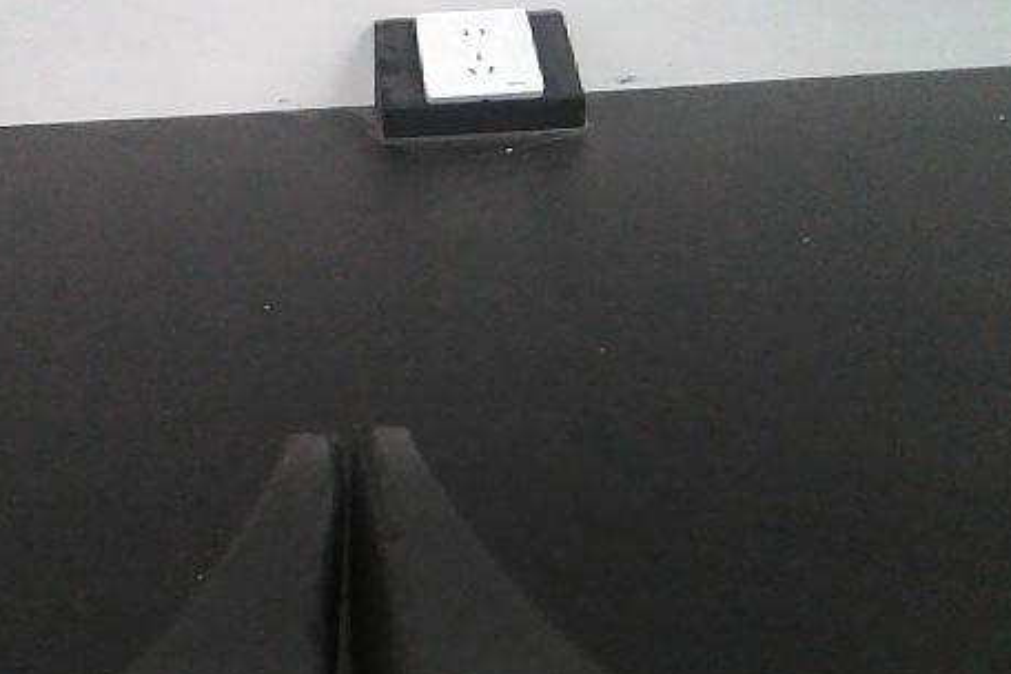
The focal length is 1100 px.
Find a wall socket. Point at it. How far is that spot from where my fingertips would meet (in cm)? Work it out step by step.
Where the fingertips would meet: pixel (349, 505), depth ≈ 12.0 cm
Wall socket: pixel (475, 52), depth ≈ 80.9 cm
Ahead = object depth - fingertip depth = 80.9 - 12.0 = 68.9 cm
Right of the fingertips ≈ 9.4 cm
Down from the fingertips ≈ -16.2 cm
Straight-line distance = √(ahead² + right² + down²) = √(68.9² + 9.4² + (-16.2)²) = 71.4 cm
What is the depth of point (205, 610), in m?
0.083
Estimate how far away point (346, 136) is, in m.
0.791
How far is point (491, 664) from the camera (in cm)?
7.4
